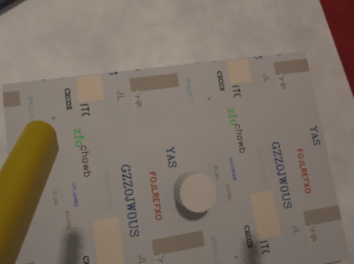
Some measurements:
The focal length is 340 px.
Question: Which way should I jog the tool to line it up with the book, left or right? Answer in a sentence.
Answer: In this image, the book sits on the gripper's left.

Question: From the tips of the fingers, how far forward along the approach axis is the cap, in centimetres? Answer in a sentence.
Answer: In the gripper's forward direction, the gap from the tips to the cap measures 7.5 centimetres.

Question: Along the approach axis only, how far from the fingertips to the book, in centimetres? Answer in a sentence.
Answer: The gripper's remaining advance to be level with the book is 9.8 centimetres.

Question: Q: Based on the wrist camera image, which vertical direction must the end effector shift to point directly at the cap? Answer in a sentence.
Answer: For the fingers to point right at the cap, the wrist-cam view says move down.

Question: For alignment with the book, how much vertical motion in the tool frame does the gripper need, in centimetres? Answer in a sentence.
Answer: The up/down move of the end effector in its own frame that lines it up with the book is 9.3 centimetres down.

